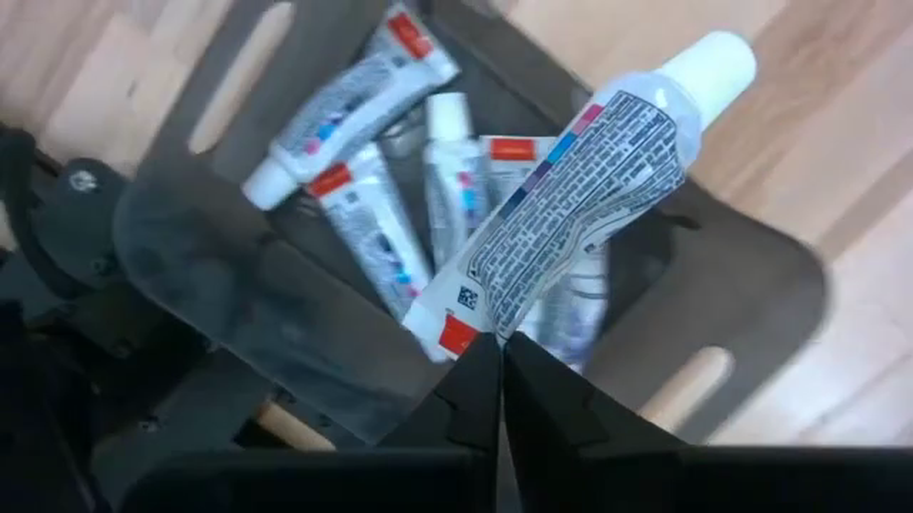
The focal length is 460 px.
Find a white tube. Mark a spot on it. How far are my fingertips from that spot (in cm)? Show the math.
Where the fingertips would meet: at (502, 341), depth ≈ 11.0 cm
White tube: at (407, 64), depth ≈ 19.3 cm
Forward = object depth - fingertip depth = 19.3 - 11.0 = 8.3 cm
Right of the fingertips ≈ -3.2 cm
Down from the fingertips ≈ -10.1 cm
Straight-line distance = √(forward² + right² + down²) = √(8.3² + (-3.2)² + (-10.1)²) = 13.5 cm
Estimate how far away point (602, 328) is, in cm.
24.3
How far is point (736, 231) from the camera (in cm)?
23.1
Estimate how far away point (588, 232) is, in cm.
10.9
